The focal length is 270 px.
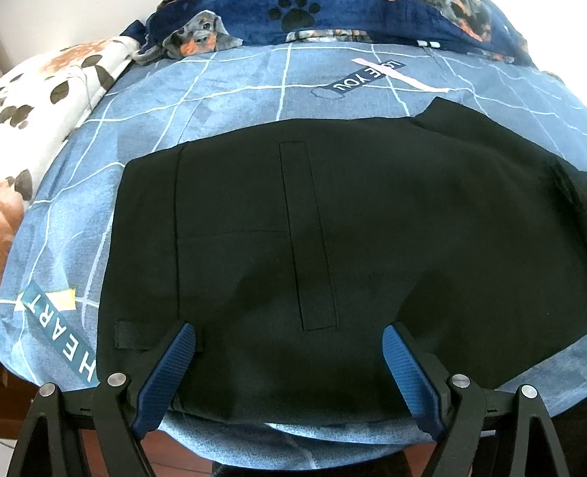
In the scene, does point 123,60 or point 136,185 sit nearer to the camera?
point 136,185

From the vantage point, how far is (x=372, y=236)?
0.459ft

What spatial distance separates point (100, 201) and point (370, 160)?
20.3cm

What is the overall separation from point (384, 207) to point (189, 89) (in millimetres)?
289

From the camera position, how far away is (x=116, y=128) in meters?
0.259

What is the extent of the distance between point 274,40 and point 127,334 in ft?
1.411

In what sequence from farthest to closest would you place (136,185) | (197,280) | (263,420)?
1. (136,185)
2. (197,280)
3. (263,420)

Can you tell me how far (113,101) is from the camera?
11.47 inches

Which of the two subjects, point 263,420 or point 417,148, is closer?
point 263,420

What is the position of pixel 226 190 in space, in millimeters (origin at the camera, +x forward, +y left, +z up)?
(148, 37, 27)

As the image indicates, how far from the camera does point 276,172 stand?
0.153 m

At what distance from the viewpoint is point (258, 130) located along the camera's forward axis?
16.8 cm

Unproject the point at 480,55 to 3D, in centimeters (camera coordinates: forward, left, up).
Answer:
(34.1, -36.8, 36.4)

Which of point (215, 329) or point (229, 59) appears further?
point (229, 59)

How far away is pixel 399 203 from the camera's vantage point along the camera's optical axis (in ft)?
0.486

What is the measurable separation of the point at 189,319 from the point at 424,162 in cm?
17.1

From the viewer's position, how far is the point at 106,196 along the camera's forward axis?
0.175 metres

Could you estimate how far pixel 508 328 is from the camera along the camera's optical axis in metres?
0.112

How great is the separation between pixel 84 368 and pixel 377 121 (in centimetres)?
27.9

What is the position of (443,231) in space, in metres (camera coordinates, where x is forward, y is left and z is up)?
(0.142, -0.088, 0.005)

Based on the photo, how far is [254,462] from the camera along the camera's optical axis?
0.100 metres

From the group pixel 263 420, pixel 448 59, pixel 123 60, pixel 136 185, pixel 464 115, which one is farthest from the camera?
pixel 123 60

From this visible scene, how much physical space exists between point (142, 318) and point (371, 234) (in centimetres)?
12.7
